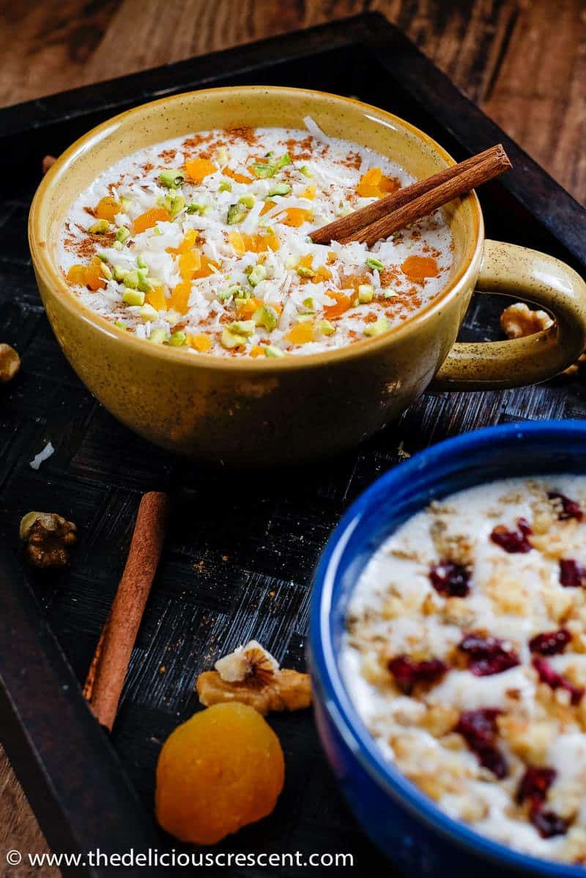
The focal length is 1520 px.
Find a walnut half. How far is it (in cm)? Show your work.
Position in the image: (254, 682)
Endpoints: (199, 675), (310, 689)
Span in the image = sqrt((310 - 199)^2 + (689 - 675)^2) = 112 px
Actual span ≈ 3.0 cm
Distance from the camera = focal length * actual span / span in the image = 1520 * 3.0 / 112 = 40.7 cm
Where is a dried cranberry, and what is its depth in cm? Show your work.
Position in the image: (483, 737)
Endpoints: (472, 710), (500, 778)
Span in the image = sqrt((500 - 472)^2 + (778 - 710)^2) = 74 px
Actual span ≈ 1.7 cm
Distance from the camera = focal length * actual span / span in the image = 1520 * 1.7 / 74 = 34.9 cm
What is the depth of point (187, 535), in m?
0.451
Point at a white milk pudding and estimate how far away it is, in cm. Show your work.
Position in the image: (249, 245)
Endpoints: (61, 237), (452, 253)
Span in the image = sqrt((452 - 61)^2 + (253 - 237)^2) = 391 px
Actual span ≈ 12.0 cm
Distance from the camera = focal length * actual span / span in the image = 1520 * 12.0 / 391 = 46.6 cm
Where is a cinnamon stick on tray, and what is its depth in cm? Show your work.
Position in the image: (127, 610)
Endpoints: (97, 719), (159, 492)
Span in the image = sqrt((159 - 97)^2 + (719 - 492)^2) = 235 px
Actual span ≈ 6.6 cm
Distance from the camera = focal length * actual span / span in the image = 1520 * 6.6 / 235 = 42.7 cm
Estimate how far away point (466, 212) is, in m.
0.458
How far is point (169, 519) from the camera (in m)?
0.451
